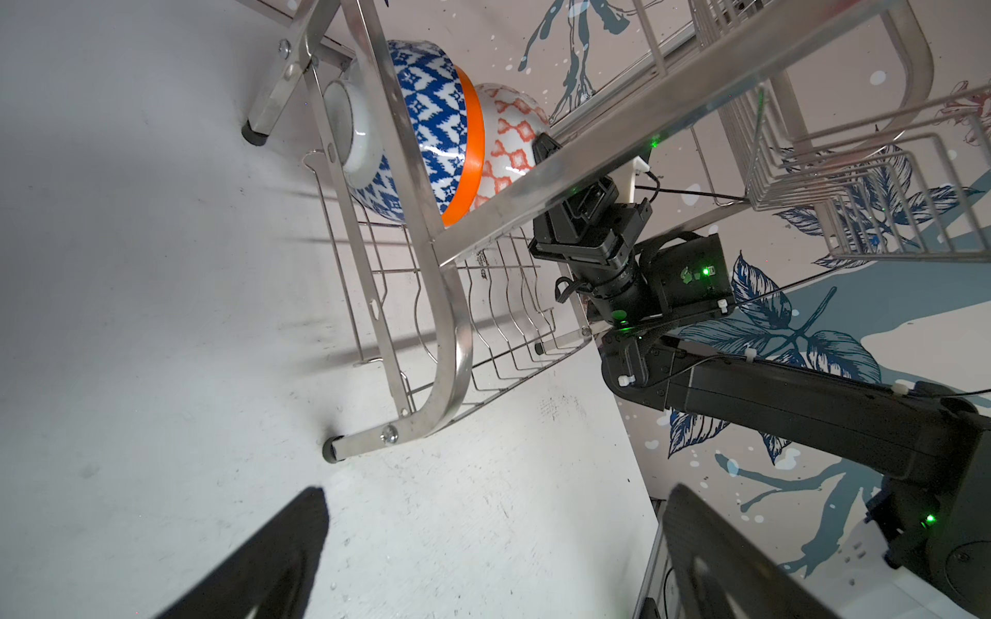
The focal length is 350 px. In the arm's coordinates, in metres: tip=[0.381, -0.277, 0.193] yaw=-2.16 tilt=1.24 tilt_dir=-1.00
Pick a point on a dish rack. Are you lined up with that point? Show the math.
Dish rack: pixel (710, 52)
Where the gripper would land, going straight down: (243, 529)
Offset right in the picture ≈ -0.010 m (measured in the arm's xy plane; from this camera angle, the point appears right of the landing spot)
Offset up in the picture ≈ 0.092 m
Picture right, in the arm's axes = (cos(yaw), sin(yaw)) = (cos(-2.16), sin(-2.16)) = (-0.556, -0.831)
Picture up, in the arm's axes = (-sin(yaw), cos(yaw)) = (0.831, -0.556)
Move = offset right × picture right + offset up × picture up = -0.010 × (-0.556, -0.831) + 0.092 × (0.831, -0.556) = (0.082, -0.043) m
Goal = tip + move = (0.381, -0.277) + (0.082, -0.043) = (0.463, -0.320) m
Distance to move = √(0.082² + (-0.043)²) = 0.093 m
Lined up (within 0.02 m)? 0.093 ≥ 0.02, so no
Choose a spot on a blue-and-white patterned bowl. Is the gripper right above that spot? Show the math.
Blue-and-white patterned bowl: pixel (425, 67)
Where the gripper would land, going straight down: (243, 529)
Offset right in the picture ≈ -0.030 m (measured in the arm's xy plane; from this camera angle, the point appears right of the landing spot)
Offset up in the picture ≈ 0.210 m
Picture right, in the arm's axes = (cos(yaw), sin(yaw)) = (cos(-2.16), sin(-2.16)) = (-0.556, -0.831)
Picture up, in the arm's axes = (-sin(yaw), cos(yaw)) = (0.831, -0.556)
Move = offset right × picture right + offset up × picture up = -0.030 × (-0.556, -0.831) + 0.210 × (0.831, -0.556) = (0.191, -0.092) m
Goal = tip + move = (0.381, -0.277) + (0.191, -0.092) = (0.572, -0.369) m
Distance to move = √(0.191² + (-0.092)²) = 0.212 m
Lined up (within 0.02 m)? 0.212 ≥ 0.02, so no
